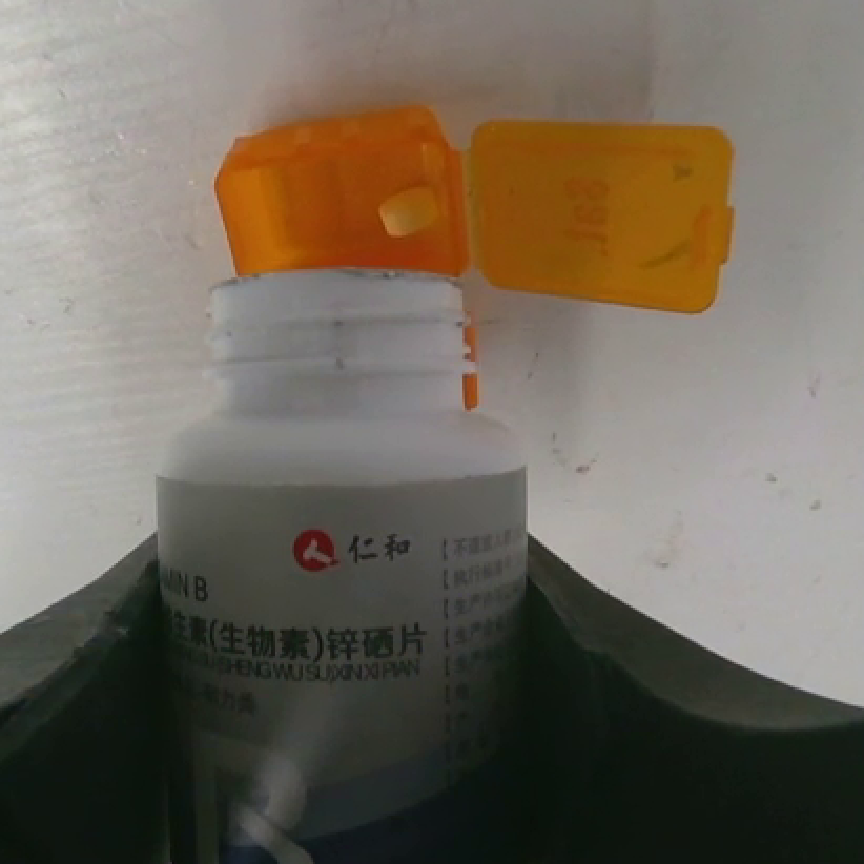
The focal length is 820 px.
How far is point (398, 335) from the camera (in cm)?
9.7
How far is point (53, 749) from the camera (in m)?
0.068
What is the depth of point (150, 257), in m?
0.161
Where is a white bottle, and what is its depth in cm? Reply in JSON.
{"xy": [345, 556], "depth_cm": 9.0}
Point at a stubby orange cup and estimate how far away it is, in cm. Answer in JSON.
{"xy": [339, 188], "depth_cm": 12.7}
